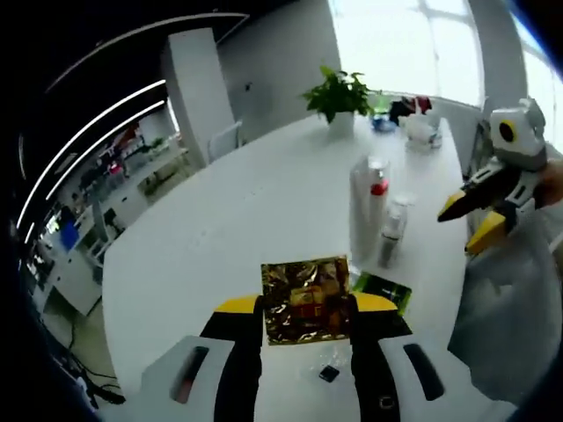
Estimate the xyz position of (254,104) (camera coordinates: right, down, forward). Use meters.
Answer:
(-0.758, -1.873, 2.647)

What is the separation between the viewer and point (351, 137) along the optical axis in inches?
33.55

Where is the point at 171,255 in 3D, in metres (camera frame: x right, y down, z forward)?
(-0.366, 0.112, 0.434)

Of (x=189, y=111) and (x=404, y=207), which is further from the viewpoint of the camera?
(x=189, y=111)

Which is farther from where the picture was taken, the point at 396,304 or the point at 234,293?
the point at 234,293

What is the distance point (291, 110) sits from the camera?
8.136 feet

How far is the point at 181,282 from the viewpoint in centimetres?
35.5

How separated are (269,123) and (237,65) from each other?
4.105 feet

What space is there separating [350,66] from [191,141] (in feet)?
7.698

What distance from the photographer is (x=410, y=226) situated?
357 millimetres

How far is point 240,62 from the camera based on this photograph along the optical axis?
2173 millimetres

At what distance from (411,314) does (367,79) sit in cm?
237.9

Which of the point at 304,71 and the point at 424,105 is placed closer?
the point at 424,105

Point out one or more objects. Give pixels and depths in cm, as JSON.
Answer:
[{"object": "gold foil sachet", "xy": [306, 300], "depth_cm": 12.0}, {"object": "round white table", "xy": [237, 229], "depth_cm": 46.7}]

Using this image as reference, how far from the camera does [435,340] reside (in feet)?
0.575

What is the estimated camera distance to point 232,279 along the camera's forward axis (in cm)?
34.6

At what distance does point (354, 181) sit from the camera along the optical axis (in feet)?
0.703

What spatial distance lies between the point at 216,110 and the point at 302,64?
1362 millimetres
